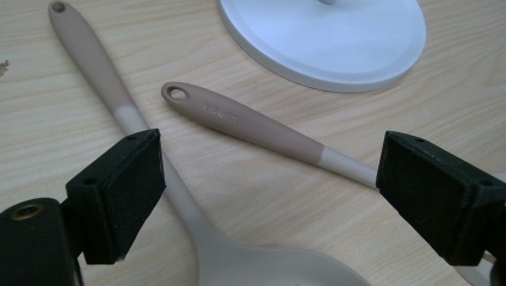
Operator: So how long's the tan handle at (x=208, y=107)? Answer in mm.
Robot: 116 mm.
